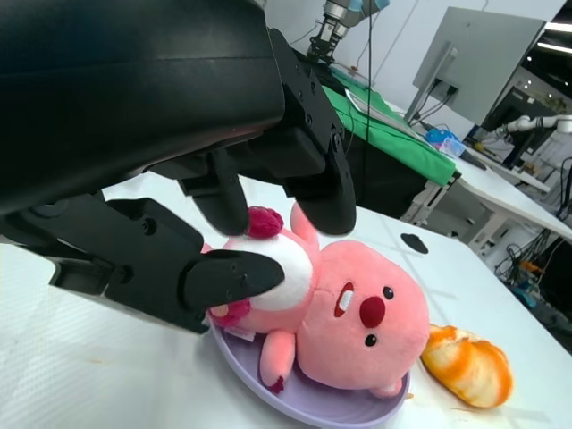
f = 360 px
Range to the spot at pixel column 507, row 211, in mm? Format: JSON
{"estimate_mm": 1163}

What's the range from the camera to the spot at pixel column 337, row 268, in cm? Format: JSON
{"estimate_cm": 28.0}

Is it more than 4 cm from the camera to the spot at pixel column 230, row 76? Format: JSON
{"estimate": true}

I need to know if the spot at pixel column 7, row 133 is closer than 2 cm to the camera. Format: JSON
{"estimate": false}

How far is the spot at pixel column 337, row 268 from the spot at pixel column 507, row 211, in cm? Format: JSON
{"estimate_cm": 111.5}

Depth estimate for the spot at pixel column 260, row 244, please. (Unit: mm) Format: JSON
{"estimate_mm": 257}

